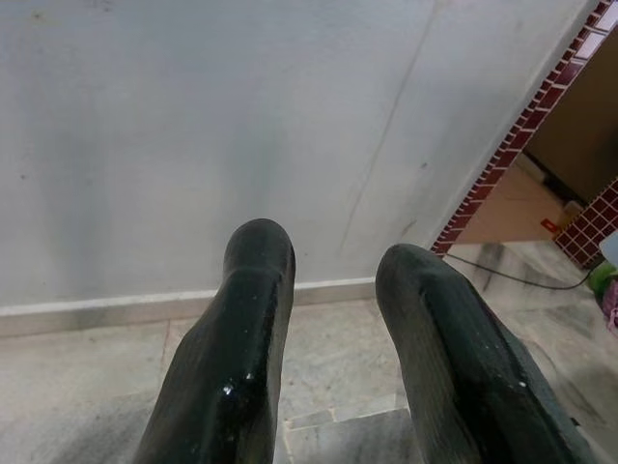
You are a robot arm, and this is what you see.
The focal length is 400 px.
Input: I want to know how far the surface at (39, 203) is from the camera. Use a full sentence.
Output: In camera coordinates, the surface at (39, 203) has a depth of 64.8 centimeters.
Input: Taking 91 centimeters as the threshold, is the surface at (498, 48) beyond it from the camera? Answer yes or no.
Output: No
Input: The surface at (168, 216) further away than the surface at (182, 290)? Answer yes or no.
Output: No
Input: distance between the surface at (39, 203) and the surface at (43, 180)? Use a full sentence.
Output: The distance from the surface at (39, 203) to the surface at (43, 180) is 4.9 centimeters.
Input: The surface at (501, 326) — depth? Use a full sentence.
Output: The surface at (501, 326) lies at roughly 6.7 centimeters from the camera.
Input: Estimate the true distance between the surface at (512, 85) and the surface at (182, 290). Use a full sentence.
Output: The distance separating the surface at (512, 85) and the surface at (182, 290) is roughly 82.7 centimeters.
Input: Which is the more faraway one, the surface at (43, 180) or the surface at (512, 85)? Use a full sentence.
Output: In this photo, of the surface at (43, 180) and the surface at (512, 85), the more distant one is the surface at (512, 85).
